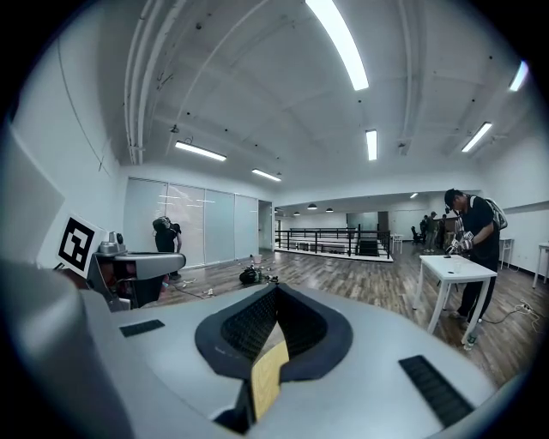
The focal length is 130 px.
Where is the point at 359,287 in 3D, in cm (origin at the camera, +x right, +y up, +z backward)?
(155.9, -124.0, -208.1)

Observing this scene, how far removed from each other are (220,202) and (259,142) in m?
2.281

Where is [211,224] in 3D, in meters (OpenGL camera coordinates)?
(-2.077, -0.062, -3.849)

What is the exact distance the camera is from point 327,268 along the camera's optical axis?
3346mm

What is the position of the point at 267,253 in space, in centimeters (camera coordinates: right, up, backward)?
(-44.6, -135.6, -557.1)

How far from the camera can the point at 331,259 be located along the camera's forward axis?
167.02 inches

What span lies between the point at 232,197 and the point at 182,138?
2456 mm

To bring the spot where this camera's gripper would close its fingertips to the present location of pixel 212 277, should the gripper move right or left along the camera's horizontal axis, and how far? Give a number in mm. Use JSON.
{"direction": "left", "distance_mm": 1550}

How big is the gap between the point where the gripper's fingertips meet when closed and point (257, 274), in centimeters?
271.3

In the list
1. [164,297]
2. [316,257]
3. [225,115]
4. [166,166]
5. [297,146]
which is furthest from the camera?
[316,257]

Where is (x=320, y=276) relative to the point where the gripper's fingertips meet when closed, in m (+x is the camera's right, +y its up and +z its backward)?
(1.011, -1.219, -2.742)

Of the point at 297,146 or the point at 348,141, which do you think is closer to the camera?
the point at 348,141

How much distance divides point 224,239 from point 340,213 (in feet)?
17.948

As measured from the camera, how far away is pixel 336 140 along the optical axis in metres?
3.189

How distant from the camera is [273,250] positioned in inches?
234.72

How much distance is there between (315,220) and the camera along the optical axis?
21.873 ft

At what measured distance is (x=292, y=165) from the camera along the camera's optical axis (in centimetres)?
500.7

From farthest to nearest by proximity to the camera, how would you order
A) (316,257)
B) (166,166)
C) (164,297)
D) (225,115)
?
(316,257)
(166,166)
(225,115)
(164,297)

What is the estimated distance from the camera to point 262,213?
604.6 cm

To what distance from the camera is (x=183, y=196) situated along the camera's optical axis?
10.527ft

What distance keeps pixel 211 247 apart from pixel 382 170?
6.089 m

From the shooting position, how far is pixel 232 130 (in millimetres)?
2963

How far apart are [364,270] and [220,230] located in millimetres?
4385

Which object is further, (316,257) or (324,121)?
(316,257)

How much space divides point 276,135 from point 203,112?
77.30 inches

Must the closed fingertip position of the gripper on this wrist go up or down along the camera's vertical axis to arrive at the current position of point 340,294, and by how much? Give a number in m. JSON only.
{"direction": "down", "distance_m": 1.190}

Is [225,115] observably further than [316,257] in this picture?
No
